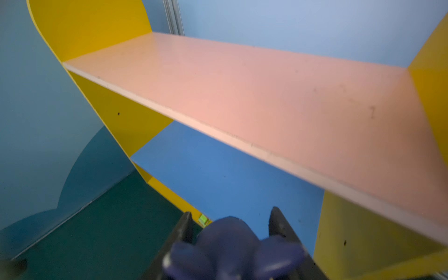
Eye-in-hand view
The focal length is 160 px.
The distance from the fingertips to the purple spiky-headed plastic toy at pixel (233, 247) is one inch.
